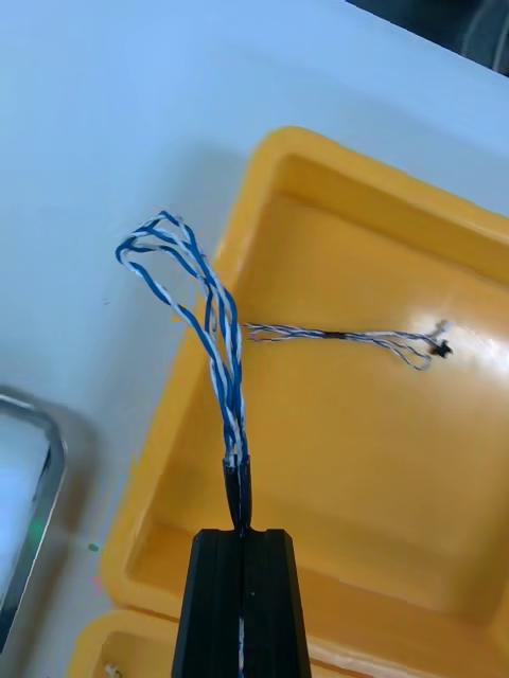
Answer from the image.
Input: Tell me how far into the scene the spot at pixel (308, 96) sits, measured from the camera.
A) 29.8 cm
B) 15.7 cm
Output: A
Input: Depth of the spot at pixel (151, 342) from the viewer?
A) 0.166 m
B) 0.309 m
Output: B
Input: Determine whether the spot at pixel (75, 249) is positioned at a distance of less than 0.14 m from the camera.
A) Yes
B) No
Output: B
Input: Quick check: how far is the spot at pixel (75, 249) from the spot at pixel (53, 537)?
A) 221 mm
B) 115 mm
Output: A
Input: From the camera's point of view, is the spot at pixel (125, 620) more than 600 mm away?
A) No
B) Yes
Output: A
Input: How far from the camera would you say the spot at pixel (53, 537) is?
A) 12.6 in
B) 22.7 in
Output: A
